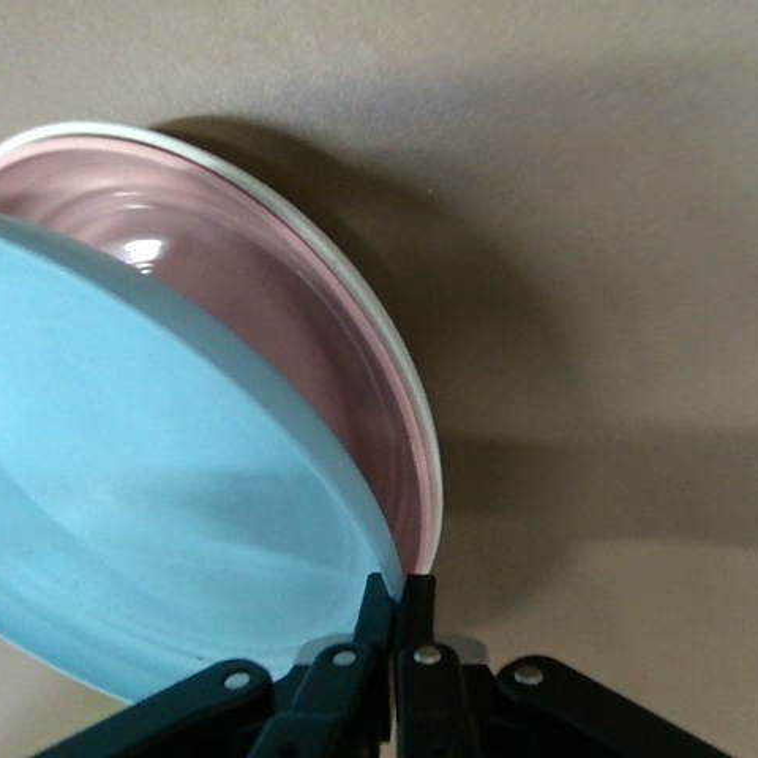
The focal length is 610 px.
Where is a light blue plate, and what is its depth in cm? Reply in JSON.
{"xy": [152, 517], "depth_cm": 18.6}
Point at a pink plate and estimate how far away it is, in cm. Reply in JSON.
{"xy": [152, 201], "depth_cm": 16.7}
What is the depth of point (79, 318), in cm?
14.2
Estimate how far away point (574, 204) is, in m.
0.150
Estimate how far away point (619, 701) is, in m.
0.101
